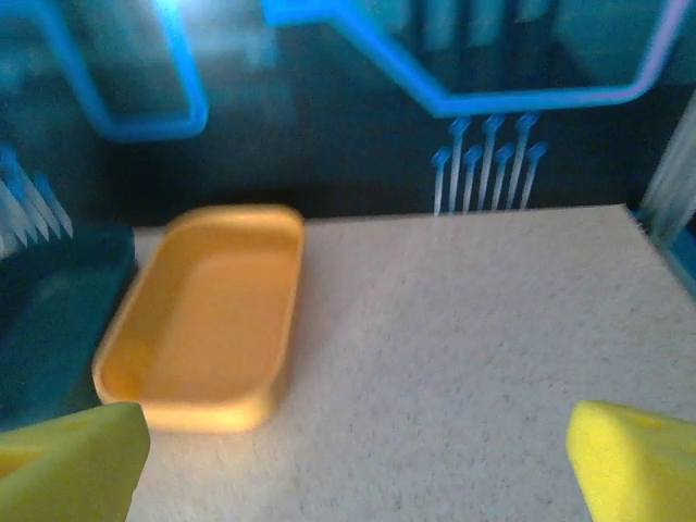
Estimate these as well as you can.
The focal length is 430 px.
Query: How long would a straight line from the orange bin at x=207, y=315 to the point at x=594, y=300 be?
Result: Just about 408 millimeters.
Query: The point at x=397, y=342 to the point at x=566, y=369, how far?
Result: Roughly 156 millimeters.
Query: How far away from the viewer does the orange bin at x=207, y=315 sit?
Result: 460 millimeters, roughly.
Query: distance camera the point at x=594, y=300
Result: Roughly 437 millimeters.
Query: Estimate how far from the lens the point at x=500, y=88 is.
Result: Around 443 millimeters.
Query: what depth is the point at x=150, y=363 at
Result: Depth: 421 millimeters.
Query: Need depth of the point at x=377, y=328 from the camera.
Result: Its depth is about 435 millimeters.
